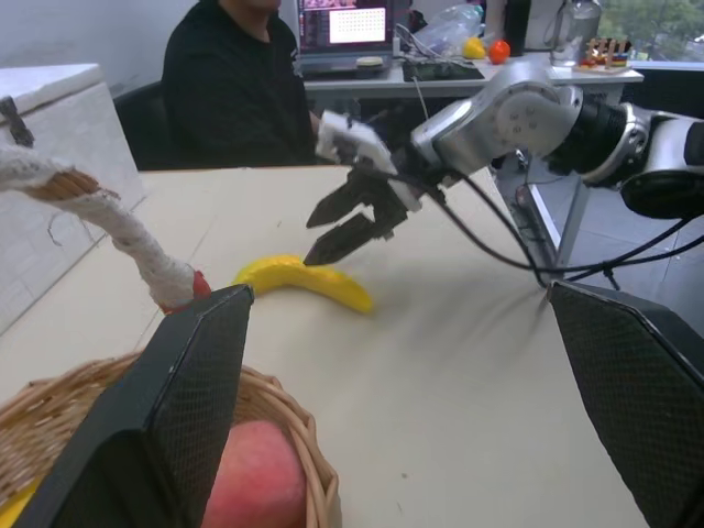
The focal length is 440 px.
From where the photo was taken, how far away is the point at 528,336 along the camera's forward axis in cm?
38.4

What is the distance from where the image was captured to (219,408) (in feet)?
0.253

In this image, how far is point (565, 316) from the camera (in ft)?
0.316

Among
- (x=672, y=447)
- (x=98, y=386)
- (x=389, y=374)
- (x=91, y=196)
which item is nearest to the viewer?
(x=672, y=447)

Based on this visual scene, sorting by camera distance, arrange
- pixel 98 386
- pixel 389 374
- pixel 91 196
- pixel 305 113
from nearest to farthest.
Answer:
1. pixel 91 196
2. pixel 98 386
3. pixel 389 374
4. pixel 305 113

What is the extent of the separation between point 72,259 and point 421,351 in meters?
0.439

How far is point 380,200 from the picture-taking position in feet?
1.250

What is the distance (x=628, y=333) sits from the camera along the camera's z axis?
73 mm

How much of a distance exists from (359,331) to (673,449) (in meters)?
0.338

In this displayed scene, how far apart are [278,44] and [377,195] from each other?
76.9 cm

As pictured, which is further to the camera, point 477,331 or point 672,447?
point 477,331

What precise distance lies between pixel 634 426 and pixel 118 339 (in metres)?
0.436

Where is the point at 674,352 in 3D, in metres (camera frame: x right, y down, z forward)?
(0.049, 0.013, 0.064)

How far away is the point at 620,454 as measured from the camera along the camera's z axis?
75mm

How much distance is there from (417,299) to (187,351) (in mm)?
375

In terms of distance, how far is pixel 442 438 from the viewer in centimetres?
30.6

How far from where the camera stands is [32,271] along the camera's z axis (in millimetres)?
477

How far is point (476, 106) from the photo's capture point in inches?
13.69

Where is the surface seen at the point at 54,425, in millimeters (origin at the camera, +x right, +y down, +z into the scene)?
(-170, 92, 248)

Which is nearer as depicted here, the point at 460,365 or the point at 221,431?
the point at 221,431

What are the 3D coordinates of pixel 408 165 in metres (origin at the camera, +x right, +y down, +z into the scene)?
(0.051, -0.086, 0.371)
